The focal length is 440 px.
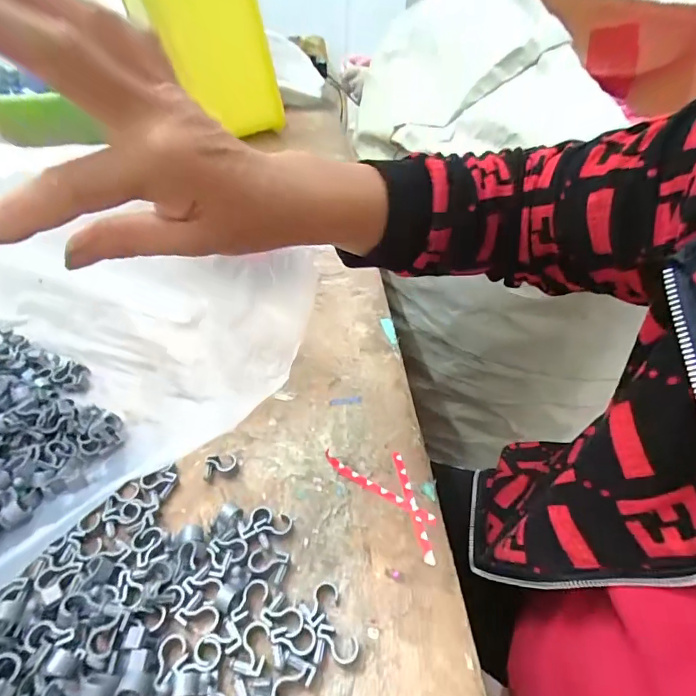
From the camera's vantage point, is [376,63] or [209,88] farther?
[209,88]

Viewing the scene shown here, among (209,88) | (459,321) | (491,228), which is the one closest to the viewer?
(491,228)

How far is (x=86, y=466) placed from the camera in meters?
0.330

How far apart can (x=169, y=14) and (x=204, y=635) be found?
900 millimetres

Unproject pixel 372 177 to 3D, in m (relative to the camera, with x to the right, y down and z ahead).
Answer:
(0.014, -0.101, 0.258)

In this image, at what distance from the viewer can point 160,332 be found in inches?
16.37

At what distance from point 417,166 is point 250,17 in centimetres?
64.9

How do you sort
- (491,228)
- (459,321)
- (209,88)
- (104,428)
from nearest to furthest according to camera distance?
1. (491,228)
2. (104,428)
3. (459,321)
4. (209,88)

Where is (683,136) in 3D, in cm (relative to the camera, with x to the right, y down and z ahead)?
(17.0, -10.7, 22.1)

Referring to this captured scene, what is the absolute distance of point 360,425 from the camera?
373 millimetres

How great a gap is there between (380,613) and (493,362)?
1.354 ft

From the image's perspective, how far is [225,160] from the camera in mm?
198

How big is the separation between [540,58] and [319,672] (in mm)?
635

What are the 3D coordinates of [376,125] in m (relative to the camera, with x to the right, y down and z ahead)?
(0.060, -0.465, 0.912)

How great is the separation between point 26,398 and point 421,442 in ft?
1.062

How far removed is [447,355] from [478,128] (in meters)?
0.297

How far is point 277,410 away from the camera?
1.259 feet

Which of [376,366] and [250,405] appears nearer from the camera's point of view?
[250,405]

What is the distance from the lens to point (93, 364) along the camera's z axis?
0.422 metres

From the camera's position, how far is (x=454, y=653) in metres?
0.251

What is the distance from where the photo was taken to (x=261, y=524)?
0.977 ft

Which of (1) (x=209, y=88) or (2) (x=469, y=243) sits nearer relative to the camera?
(2) (x=469, y=243)

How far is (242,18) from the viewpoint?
0.724 m
